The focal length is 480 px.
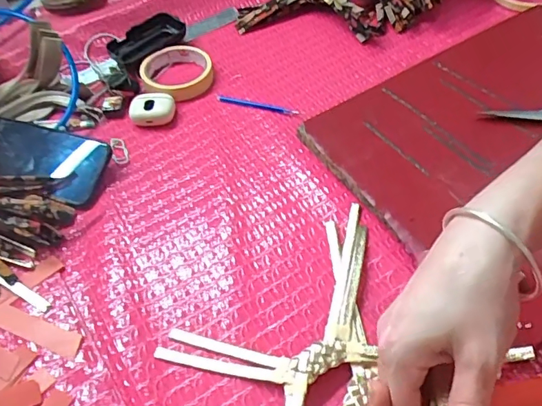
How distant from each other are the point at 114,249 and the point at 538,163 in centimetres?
37.1

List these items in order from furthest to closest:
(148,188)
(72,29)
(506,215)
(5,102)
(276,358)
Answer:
(72,29) → (5,102) → (148,188) → (276,358) → (506,215)

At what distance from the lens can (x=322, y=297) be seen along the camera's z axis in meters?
0.423

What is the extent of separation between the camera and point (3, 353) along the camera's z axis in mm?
407

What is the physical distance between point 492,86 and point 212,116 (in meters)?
0.327

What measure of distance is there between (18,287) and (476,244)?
39.8cm

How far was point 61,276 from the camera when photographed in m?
0.452

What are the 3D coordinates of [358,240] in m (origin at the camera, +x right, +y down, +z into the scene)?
(0.082, 0.035, 0.448)

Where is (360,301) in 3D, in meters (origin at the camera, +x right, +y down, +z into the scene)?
(0.078, 0.086, 0.418)

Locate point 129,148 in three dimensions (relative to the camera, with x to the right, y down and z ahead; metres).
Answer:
(-0.164, -0.063, 0.555)

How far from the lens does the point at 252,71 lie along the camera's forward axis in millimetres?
630

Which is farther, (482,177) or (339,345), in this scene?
(482,177)

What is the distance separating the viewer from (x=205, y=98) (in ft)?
1.963

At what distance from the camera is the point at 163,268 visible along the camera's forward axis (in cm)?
45.7

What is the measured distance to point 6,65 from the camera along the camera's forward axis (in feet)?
2.042

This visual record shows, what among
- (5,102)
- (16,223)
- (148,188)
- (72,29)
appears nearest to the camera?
(16,223)

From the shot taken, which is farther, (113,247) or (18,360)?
(113,247)

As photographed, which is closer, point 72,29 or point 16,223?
point 16,223

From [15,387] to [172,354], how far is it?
0.128m

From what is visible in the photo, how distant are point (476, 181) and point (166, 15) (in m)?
0.483

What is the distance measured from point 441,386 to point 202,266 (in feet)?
0.847

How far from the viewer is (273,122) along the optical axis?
22.02 inches

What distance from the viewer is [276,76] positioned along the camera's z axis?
617 millimetres
